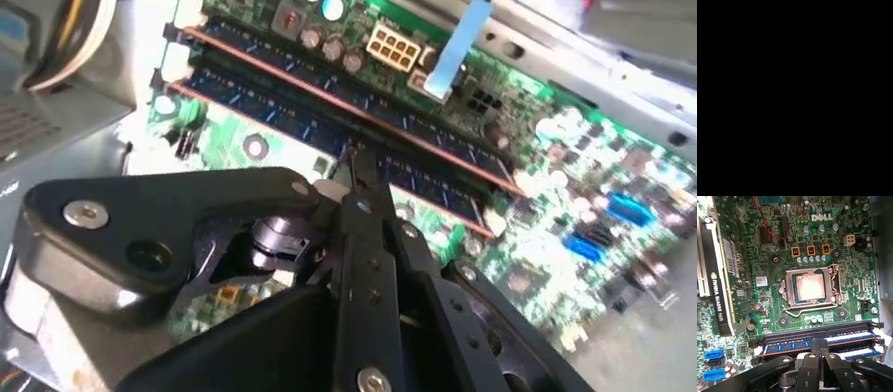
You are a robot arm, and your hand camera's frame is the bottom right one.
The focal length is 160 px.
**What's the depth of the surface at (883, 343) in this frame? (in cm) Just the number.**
19

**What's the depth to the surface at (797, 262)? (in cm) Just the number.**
20

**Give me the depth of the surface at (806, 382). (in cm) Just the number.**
8

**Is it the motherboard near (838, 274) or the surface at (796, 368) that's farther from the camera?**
motherboard near (838, 274)

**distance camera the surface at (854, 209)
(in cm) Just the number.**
20

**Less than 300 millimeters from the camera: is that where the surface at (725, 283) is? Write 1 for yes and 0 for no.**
1

